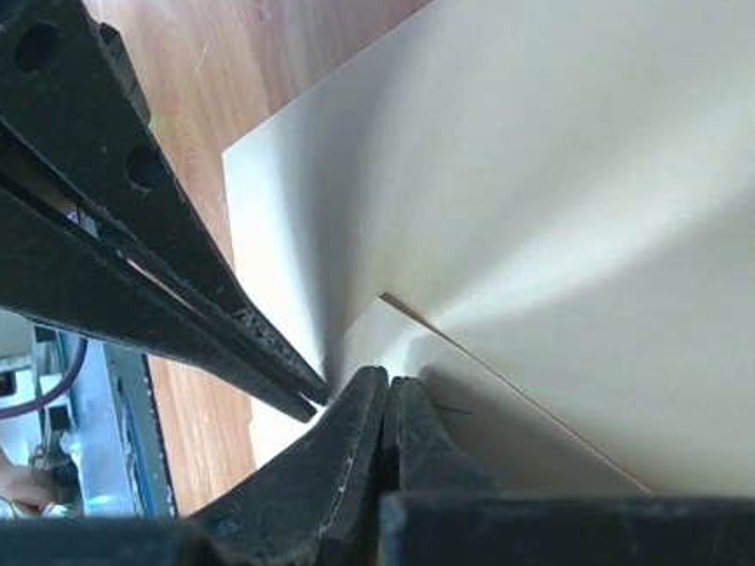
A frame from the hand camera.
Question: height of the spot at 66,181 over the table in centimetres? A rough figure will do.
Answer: 6

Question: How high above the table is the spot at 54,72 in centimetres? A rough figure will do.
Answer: 6

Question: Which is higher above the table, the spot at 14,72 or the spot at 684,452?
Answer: spot at 14,72

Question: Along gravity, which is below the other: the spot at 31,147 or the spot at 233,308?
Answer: spot at 233,308

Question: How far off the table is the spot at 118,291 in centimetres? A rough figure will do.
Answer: 5

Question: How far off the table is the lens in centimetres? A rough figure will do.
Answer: 7

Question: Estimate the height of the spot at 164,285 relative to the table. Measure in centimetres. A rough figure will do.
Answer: 4

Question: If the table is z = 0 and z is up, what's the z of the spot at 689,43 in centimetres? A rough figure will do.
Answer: 0

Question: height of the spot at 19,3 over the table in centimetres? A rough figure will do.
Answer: 7

